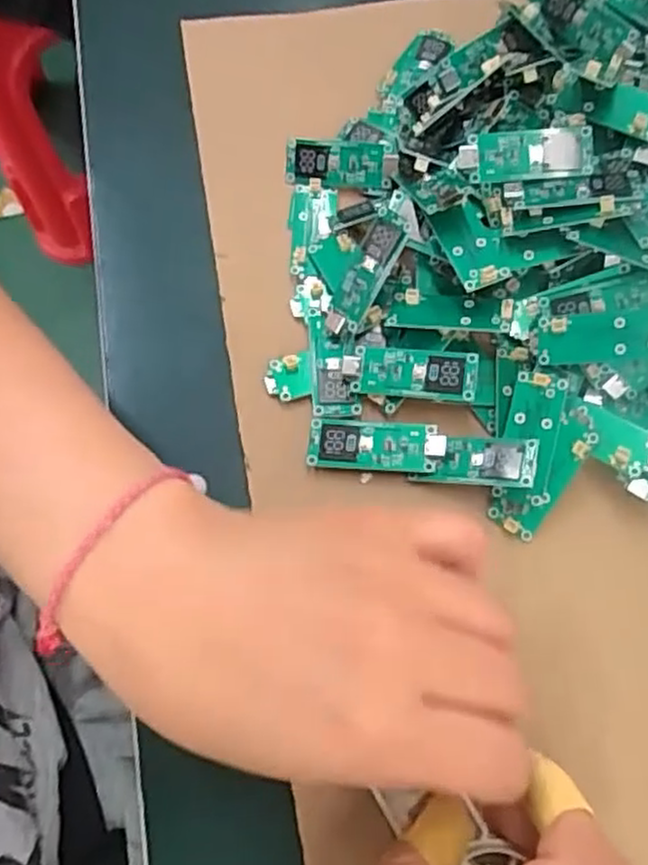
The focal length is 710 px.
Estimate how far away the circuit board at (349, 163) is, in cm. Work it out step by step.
Edges: (286, 161), (398, 169)
Actual size: about 5.0 cm
Size in the image = sqrt((398 - 286)^2 + (169 - 161)^2) = 112 px
Distance = focal length * actual size / size in the image = 710 * 5.0 / 112 = 31.7 cm
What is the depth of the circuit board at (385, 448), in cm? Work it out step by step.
Edges: (307, 443), (445, 451)
Actual size: about 5.2 cm
Size in the image = sqrt((445 - 307)^2 + (451 - 443)^2) = 138 px
Distance = focal length * actual size / size in the image = 710 * 5.2 / 138 = 26.8 cm
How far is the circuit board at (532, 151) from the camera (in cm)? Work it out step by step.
Edges: (455, 161), (593, 150)
Actual size: about 5.4 cm
Size in the image = sqrt((593 - 455)^2 + (161 - 150)^2) = 138 px
Distance = focal length * actual size / size in the image = 710 * 5.4 / 138 = 27.8 cm
